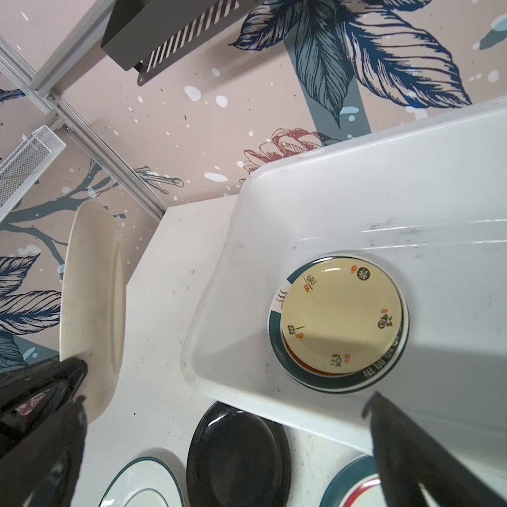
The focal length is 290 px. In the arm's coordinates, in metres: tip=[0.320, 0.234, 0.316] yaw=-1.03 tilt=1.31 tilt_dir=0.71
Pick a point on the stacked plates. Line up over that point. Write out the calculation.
Stacked plates: at (342, 320)
Spot straight below the gripper: (393, 503)
Error right in the image ≈ 0.008 m (measured in the arm's xy plane; from this camera angle, the point appears left of the landing spot)
Error up in the image ≈ 0.174 m
Image right, in the arm's axes = (cos(yaw), sin(yaw)) = (cos(-1.03), sin(-1.03)) = (0.515, -0.857)
Image up, in the arm's axes = (-sin(yaw), cos(yaw)) = (0.857, 0.515)
Move = error right × image right + error up × image up = 0.008 × (0.515, -0.857) + 0.174 × (0.857, 0.515) = (0.153, 0.083) m
Target = tip + move = (0.320, 0.234) + (0.153, 0.083) = (0.473, 0.317) m
Length of the move = √(0.153² + 0.083²) = 0.174 m
Lined up already (within 0.02 m)? 0.174 ≥ 0.02, so no
